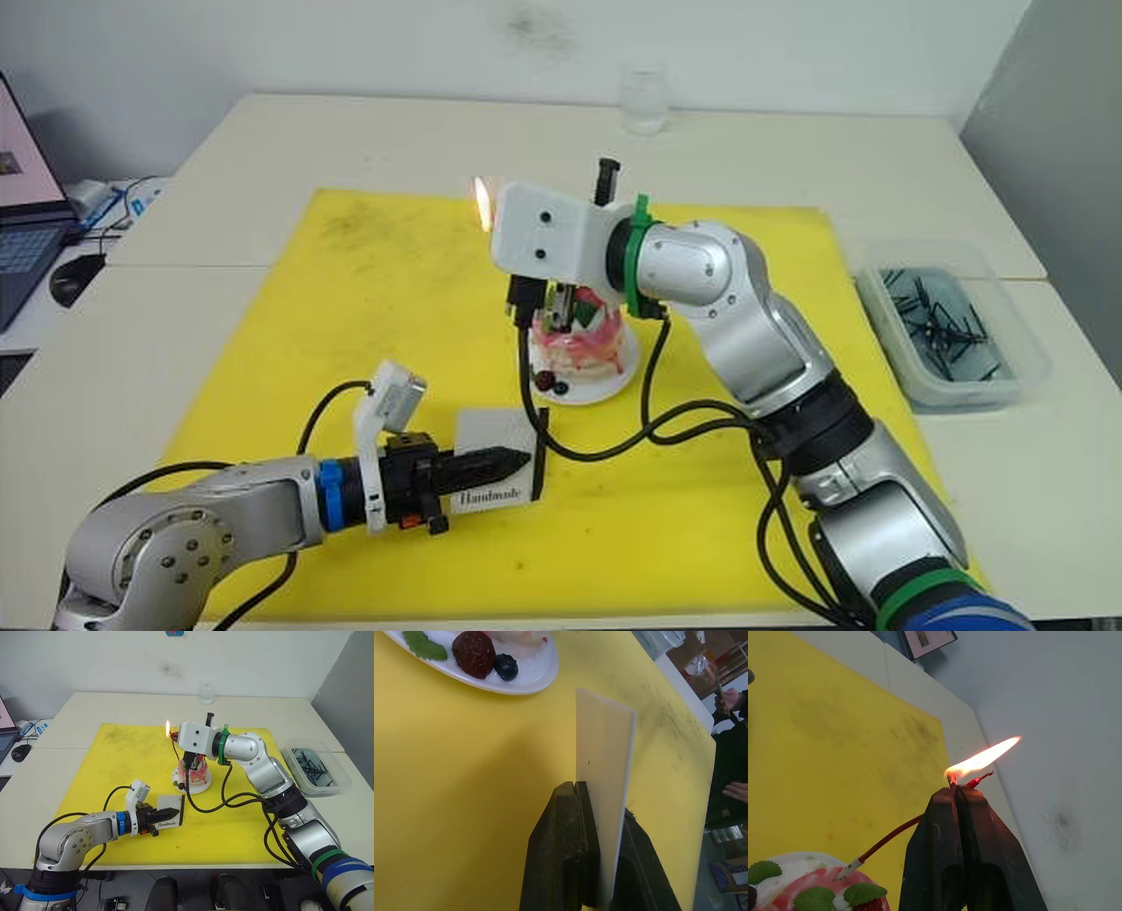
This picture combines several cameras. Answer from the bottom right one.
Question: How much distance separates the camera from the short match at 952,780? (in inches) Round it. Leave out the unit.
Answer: 4

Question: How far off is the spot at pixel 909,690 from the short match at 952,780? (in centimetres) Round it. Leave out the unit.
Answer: 47

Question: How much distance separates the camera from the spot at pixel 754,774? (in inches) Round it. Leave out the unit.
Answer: 8

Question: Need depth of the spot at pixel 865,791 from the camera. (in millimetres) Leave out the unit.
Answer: 281

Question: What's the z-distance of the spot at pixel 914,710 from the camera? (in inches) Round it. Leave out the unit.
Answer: 19

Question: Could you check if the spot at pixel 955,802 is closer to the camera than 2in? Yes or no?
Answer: No

